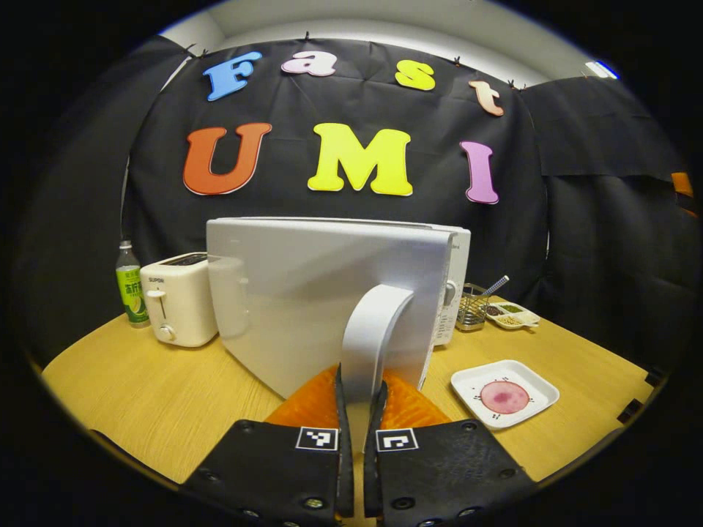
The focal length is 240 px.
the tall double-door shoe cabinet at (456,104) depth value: no tall double-door shoe cabinet in view
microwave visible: yes
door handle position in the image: (369,329)
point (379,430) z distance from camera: 7 centimeters
